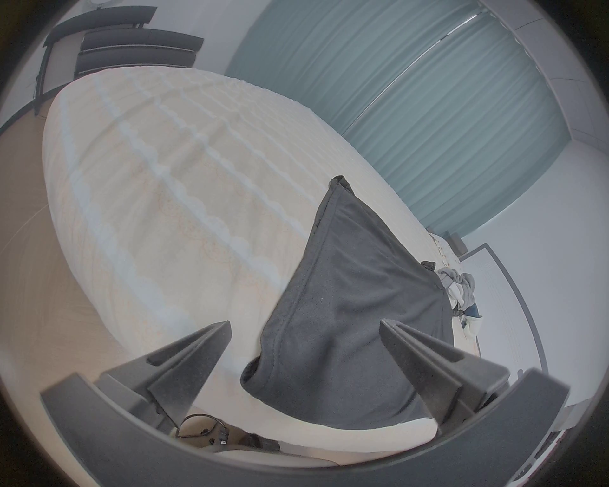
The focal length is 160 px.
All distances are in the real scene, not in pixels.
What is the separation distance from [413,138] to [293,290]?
1.69 meters

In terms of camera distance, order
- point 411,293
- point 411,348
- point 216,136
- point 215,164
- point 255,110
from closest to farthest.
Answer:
point 411,348 → point 215,164 → point 216,136 → point 411,293 → point 255,110

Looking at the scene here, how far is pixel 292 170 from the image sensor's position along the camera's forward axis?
10.82 inches

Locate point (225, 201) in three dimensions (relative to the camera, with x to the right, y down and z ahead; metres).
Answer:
(-0.080, -0.043, 0.154)

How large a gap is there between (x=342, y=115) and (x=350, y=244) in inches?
60.99

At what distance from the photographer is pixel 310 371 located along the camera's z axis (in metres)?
0.11

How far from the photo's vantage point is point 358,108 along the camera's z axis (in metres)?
1.16

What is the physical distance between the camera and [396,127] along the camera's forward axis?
3.715 feet

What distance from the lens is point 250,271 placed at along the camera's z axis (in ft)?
0.44

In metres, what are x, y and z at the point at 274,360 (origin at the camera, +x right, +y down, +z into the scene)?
(-0.021, 0.082, 0.100)

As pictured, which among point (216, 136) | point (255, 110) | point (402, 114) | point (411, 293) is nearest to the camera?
point (216, 136)

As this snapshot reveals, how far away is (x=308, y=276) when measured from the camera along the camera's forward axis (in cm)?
16.2

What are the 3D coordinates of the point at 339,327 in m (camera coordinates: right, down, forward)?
(0.036, 0.083, 0.151)

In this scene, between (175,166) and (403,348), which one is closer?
(403,348)

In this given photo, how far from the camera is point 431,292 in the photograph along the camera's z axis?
1.259ft

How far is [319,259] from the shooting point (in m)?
0.19

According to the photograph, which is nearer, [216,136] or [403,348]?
[403,348]

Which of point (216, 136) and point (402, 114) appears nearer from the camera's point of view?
point (216, 136)

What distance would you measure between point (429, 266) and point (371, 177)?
20.58 inches

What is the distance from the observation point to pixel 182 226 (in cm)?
11.5

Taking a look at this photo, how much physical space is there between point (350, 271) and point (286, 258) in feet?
0.30

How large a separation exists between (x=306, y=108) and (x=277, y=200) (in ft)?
3.85

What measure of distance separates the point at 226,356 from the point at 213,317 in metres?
0.03
